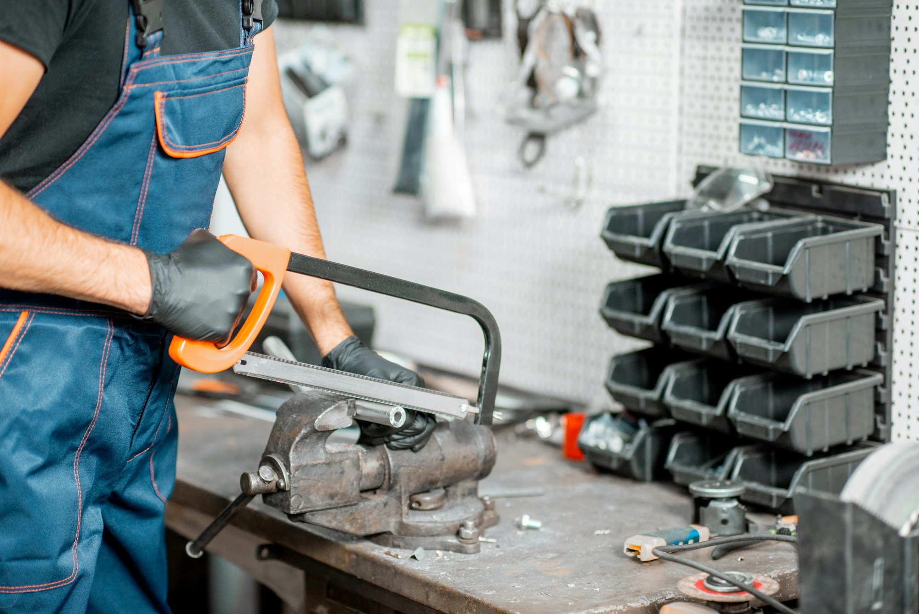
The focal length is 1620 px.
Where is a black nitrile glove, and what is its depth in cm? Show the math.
Pixel: (199, 288)
Edges: (166, 329), (230, 249)
Size in the image = √((230 - 166)² + (329 - 249)²) = 102 px
Actual size ≈ 11.2 cm
Distance from the camera = focal length × actual size / size in the image = 1620 × 11.2 / 102 = 177.9 cm
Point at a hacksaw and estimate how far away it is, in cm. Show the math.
Pixel: (334, 378)
Edges: (177, 336), (497, 370)
Size in the image = √((497 - 177)² + (370 - 336)²) = 322 px
Actual size ≈ 37.6 cm
Distance from the camera = focal length × actual size / size in the image = 1620 × 37.6 / 322 = 189.2 cm
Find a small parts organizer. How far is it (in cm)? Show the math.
Pixel: (750, 340)
Edges: (653, 478), (857, 188)
Size in the image = √((857 - 653)² + (478 - 188)²) = 355 px
Actual size ≈ 47.0 cm
Distance from the camera = focal length × actual size / size in the image = 1620 × 47.0 / 355 = 214.5 cm
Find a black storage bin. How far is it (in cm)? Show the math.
Pixel: (805, 408)
Edges: (728, 412), (873, 406)
Size in the image = √((873 - 728)² + (412 - 406)²) = 145 px
Actual size ≈ 19.0 cm
Distance from the camera = focal length × actual size / size in the image = 1620 × 19.0 / 145 = 212.3 cm
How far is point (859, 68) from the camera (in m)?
2.105
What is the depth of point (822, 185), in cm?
222.1
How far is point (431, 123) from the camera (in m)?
2.822
